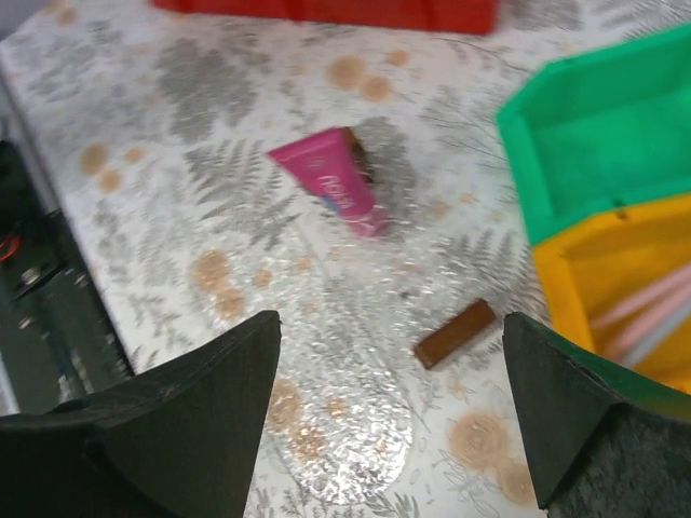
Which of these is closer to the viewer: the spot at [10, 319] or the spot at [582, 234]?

The spot at [582, 234].

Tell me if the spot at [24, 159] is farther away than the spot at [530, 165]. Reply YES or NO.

YES.

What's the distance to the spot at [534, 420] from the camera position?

Somewhere near 112 mm.

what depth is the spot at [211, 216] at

Approximately 482 mm.

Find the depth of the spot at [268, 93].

That's 498 mm.

